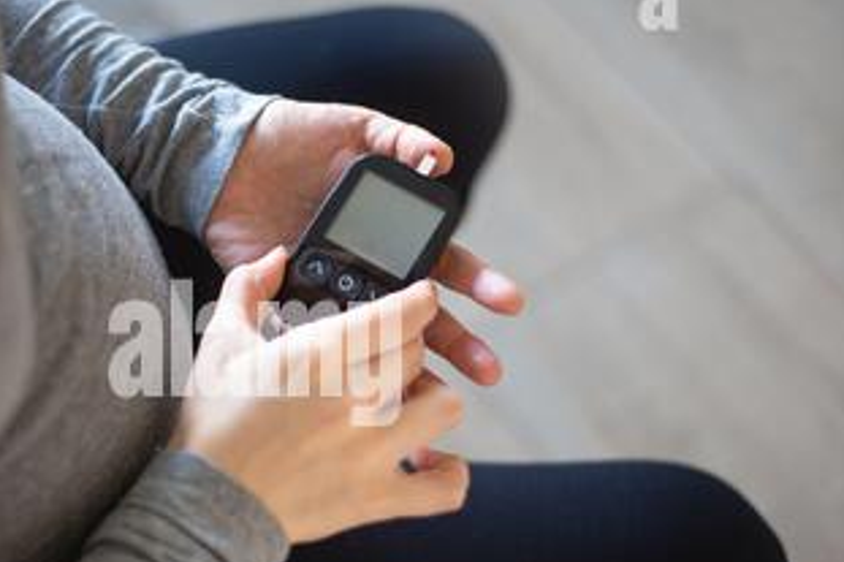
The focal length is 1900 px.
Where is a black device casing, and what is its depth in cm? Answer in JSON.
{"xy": [351, 259], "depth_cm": 71.1}
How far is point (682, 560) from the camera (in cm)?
72.3
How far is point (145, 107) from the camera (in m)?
0.734
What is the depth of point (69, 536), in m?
0.632
